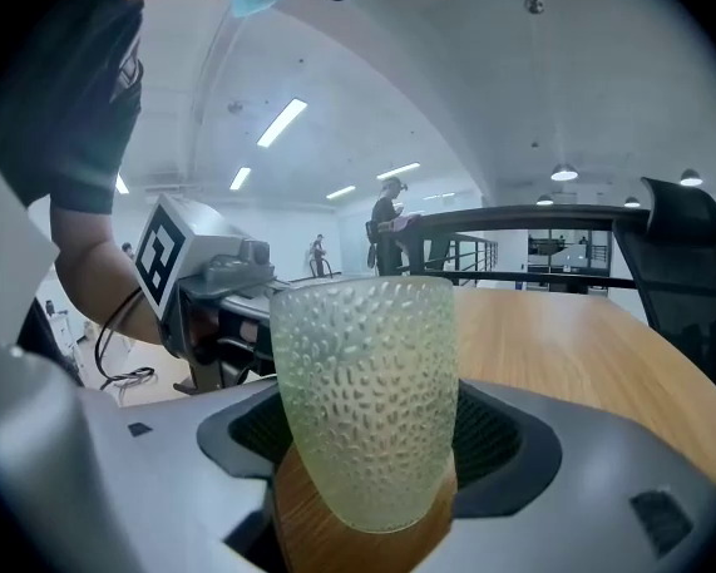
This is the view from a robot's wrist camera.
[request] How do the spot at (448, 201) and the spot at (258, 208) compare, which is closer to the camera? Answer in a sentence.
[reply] Of the spot at (258, 208) and the spot at (448, 201), the one nearer the lens is the spot at (448, 201).
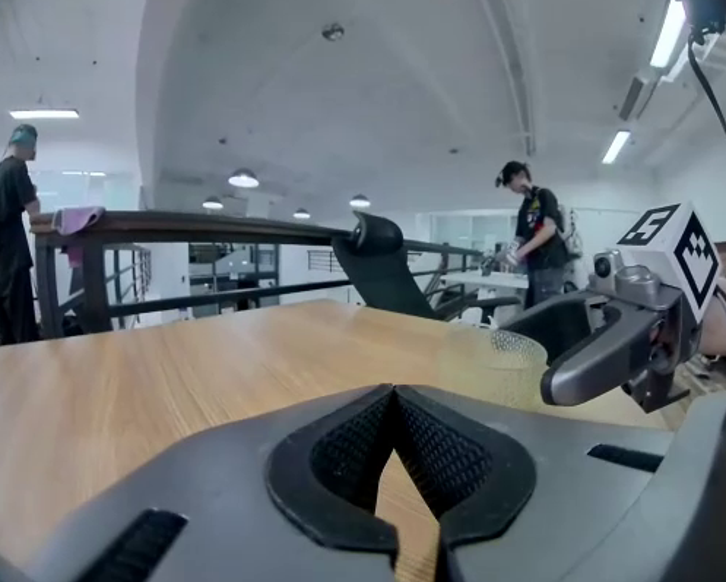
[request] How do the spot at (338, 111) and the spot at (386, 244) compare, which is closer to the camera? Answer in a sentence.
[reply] Of the spot at (386, 244) and the spot at (338, 111), the one nearer the lens is the spot at (386, 244).
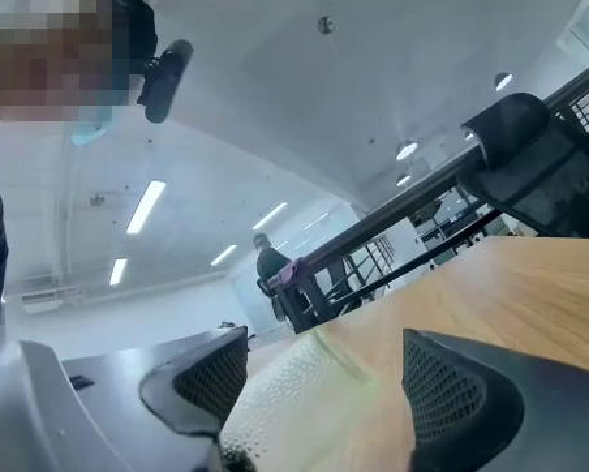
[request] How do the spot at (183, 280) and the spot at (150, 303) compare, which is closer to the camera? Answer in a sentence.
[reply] Of the spot at (150, 303) and the spot at (183, 280), the one nearer the lens is the spot at (150, 303).
